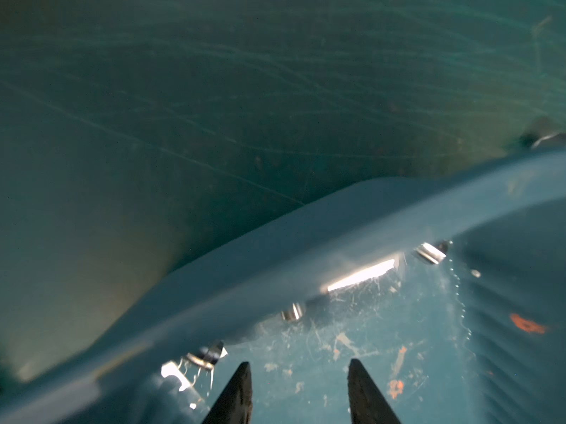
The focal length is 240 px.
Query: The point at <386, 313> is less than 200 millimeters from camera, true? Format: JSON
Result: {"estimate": true}
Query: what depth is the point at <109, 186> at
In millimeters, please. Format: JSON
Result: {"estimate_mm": 86}
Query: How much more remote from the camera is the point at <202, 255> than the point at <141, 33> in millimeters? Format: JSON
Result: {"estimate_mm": 21}
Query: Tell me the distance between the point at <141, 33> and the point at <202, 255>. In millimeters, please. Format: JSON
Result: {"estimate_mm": 68}
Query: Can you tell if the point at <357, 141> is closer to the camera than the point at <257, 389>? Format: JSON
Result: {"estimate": true}
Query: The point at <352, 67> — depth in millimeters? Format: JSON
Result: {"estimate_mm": 78}
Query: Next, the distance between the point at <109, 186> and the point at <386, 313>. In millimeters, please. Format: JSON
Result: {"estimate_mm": 122}
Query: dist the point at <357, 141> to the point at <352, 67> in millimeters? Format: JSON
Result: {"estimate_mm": 22}
